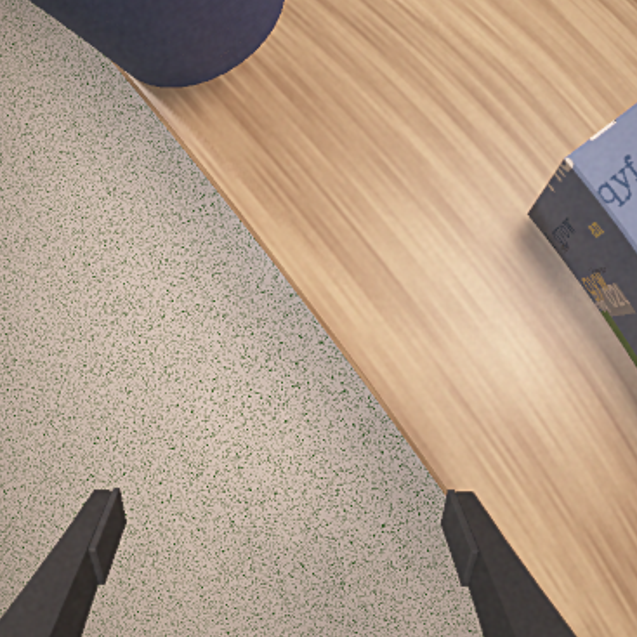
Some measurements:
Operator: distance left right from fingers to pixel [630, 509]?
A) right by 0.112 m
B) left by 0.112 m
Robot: A)
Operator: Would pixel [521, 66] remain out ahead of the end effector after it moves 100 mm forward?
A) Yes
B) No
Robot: B)
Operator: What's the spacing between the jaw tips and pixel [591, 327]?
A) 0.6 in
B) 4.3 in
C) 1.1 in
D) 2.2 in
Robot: B)
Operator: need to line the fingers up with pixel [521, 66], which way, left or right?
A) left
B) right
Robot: B)
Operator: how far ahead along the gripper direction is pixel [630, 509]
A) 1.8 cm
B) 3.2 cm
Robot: A)
